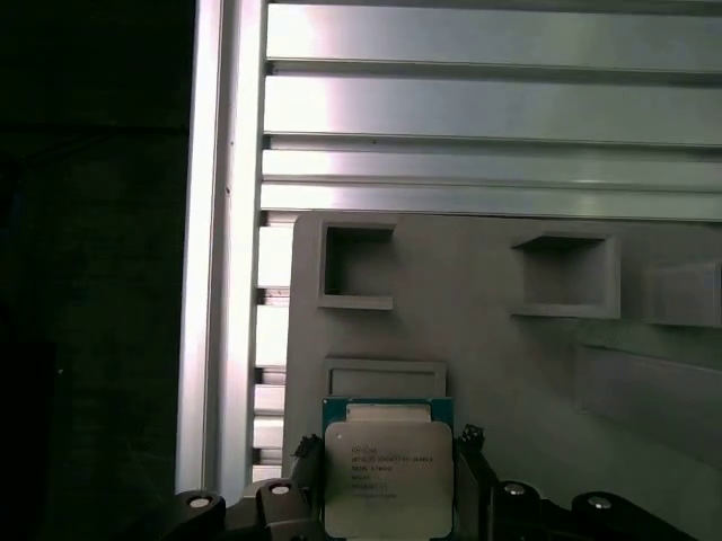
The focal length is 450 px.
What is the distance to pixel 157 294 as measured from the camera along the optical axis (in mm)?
1054

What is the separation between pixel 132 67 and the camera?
3.541 ft

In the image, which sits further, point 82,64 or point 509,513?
point 82,64

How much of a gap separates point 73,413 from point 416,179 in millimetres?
1129

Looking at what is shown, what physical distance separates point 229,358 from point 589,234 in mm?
176

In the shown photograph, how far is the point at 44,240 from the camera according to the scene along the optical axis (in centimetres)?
106.4

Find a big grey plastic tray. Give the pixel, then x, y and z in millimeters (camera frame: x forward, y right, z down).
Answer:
[485,361], at (219, 62, 42)

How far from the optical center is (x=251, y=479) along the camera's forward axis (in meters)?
0.22

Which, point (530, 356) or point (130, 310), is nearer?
point (530, 356)

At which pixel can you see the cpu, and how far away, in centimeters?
[386, 479], 14.7 centimeters

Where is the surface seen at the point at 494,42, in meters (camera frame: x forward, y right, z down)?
(0.234, 0.071, -0.124)

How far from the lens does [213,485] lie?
0.22 metres

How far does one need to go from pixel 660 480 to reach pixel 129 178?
115.5 centimetres

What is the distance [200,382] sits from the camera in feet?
0.73

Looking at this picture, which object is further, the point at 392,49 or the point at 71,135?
the point at 71,135

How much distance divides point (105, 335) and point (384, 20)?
41.54 inches

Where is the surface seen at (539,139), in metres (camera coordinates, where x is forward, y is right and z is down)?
(0.232, 0.094, -0.072)

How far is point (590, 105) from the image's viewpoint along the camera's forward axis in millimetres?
233

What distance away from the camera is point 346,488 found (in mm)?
148
